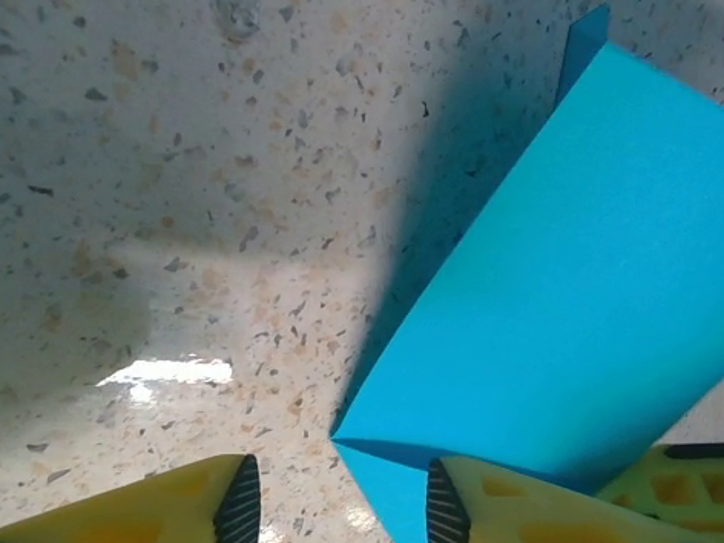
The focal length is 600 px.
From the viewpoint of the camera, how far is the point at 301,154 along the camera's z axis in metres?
0.104

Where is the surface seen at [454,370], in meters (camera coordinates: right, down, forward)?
(0.021, 0.022, 0.137)

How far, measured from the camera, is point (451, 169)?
0.128m

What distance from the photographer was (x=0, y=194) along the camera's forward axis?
7.8 centimetres

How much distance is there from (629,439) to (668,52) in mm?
102

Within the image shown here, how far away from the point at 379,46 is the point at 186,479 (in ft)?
0.251

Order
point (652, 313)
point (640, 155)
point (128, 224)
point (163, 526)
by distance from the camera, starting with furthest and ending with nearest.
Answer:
point (652, 313), point (640, 155), point (128, 224), point (163, 526)

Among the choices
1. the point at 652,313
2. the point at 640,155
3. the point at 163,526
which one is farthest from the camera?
the point at 652,313

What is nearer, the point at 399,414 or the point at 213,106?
the point at 213,106

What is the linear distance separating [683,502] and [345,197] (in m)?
0.126

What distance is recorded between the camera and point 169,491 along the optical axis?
0.075 meters

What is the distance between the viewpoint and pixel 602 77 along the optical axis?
107 millimetres

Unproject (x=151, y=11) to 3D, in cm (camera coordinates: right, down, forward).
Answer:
(-2.9, -3.6, 8.0)

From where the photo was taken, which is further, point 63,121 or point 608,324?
point 608,324

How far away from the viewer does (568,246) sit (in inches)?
4.90

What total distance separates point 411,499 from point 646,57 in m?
0.129

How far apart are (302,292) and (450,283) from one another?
0.101 feet

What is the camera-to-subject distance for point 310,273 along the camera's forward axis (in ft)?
0.382

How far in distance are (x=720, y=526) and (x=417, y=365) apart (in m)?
0.089

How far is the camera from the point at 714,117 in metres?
0.114

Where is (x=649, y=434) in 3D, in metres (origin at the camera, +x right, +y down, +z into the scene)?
(0.075, 0.042, 0.158)

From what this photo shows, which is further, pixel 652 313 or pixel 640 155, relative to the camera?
pixel 652 313

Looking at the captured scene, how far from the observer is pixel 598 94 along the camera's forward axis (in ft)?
0.356
